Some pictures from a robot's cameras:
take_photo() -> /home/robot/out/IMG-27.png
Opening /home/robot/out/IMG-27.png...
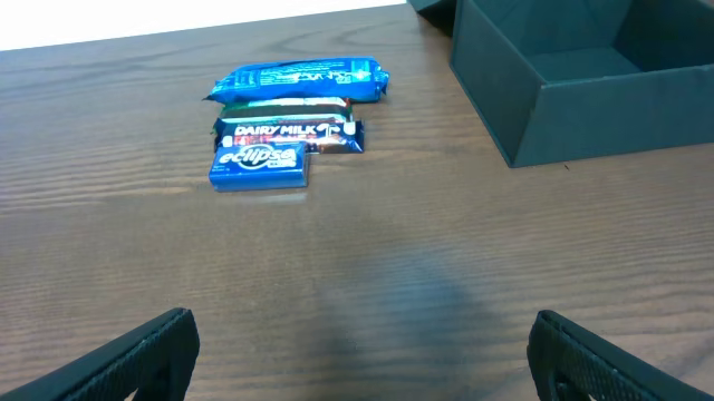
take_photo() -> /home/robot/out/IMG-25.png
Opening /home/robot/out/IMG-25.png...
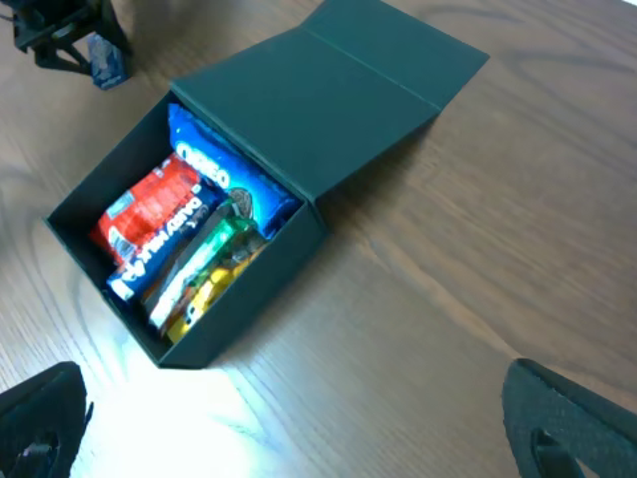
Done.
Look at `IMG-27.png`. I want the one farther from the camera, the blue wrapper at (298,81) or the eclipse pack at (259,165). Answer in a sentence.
Comparing how far the blue wrapper at (298,81) and the eclipse pack at (259,165) are from the camera, the farther is the blue wrapper.
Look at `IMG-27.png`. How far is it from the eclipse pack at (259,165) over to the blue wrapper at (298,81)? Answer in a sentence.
In the real scene, the eclipse pack at (259,165) and the blue wrapper at (298,81) are separated by 10.6 cm, point to point.
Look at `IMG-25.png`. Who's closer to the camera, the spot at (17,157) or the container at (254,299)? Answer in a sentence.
From the camera's viewpoint, the closer of the spot at (17,157) and the container at (254,299) is the container at (254,299).
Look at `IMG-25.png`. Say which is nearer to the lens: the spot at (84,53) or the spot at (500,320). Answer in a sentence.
Between the spot at (500,320) and the spot at (84,53), the nearer to the camera turns out to be the spot at (500,320).
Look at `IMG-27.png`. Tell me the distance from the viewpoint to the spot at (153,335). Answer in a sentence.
The camera is separated from the spot at (153,335) by 7.8 cm.
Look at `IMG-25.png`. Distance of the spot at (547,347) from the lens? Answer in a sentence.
The camera is separated from the spot at (547,347) by 35.6 cm.
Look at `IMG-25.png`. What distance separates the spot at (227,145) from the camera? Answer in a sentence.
In camera coordinates, the spot at (227,145) has a depth of 39.3 cm.
